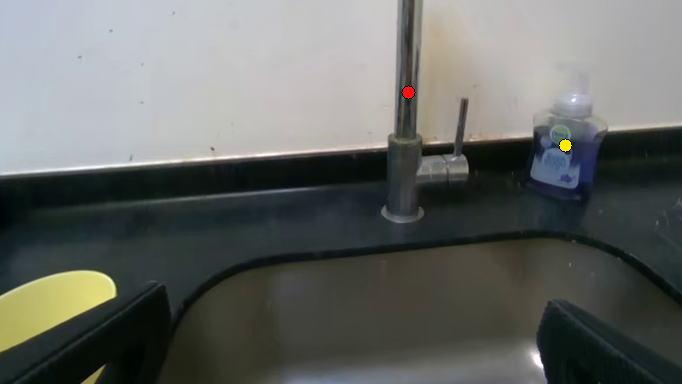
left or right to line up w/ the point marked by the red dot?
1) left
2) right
2
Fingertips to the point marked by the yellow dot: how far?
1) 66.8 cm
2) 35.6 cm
2
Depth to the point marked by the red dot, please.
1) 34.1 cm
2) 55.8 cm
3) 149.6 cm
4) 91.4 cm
1
